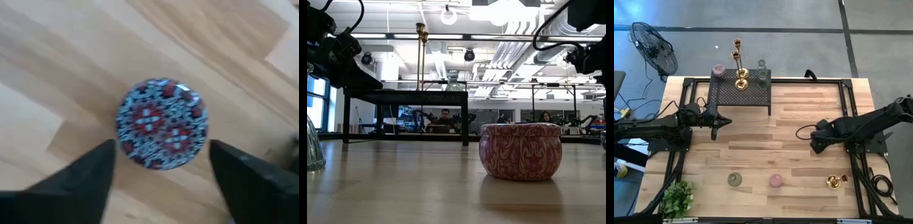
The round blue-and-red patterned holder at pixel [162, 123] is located 0.5 inches from the end effector's fingertips.
